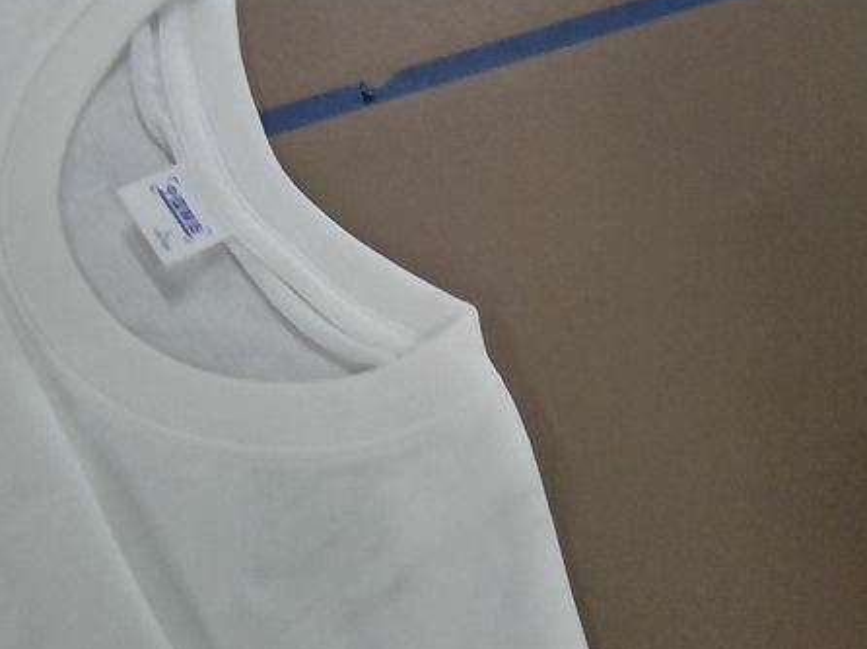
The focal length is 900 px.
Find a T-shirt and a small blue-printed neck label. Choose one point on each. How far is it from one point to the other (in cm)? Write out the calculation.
T-shirt: at (154, 455), depth ≈ 27.1 cm
Small blue-printed neck label: at (162, 203), depth ≈ 29.4 cm
Offset across the image ≈ 7.8 cm
Depth offset = 29.4 - 27.1 = 2.3 cm
Straight-line distance = sqrt(offset across the image^2 + depth offset^2) = sqrt(7.8^2 + 2.3^2) = 8.1 cm
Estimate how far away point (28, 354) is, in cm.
27.8
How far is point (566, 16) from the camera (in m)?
0.33
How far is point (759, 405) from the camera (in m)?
0.29
